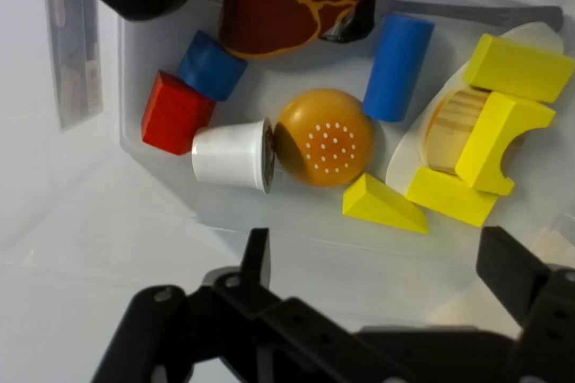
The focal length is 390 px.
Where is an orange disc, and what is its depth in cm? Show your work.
Location: (323, 128)
Endpoints: (323, 89), (323, 186)
Size in the image = 186 - 89 = 97 px
Physical size ≈ 6.7 cm
Depth = focal length × physical size / size in the image = 390 × 6.7 / 97 = 26.9 cm
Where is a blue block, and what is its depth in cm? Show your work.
Location: (406, 32)
Endpoints: (373, 63), (418, 74)
Size in the image = √((418 - 373)² + (74 - 63)²) = 46 px
Physical size ≈ 2.7 cm
Depth = focal length × physical size / size in the image = 390 × 2.7 / 46 = 22.9 cm
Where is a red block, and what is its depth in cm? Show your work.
Location: (179, 109)
Endpoints: (161, 149), (188, 86)
Size in the image = √((188 - 161)² + (149 - 86)²) = 69 px
Physical size ≈ 4.3 cm
Depth = focal length × physical size / size in the image = 390 × 4.3 / 69 = 24.3 cm
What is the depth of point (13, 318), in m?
0.356
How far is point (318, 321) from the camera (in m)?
0.091
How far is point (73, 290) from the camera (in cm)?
34.1
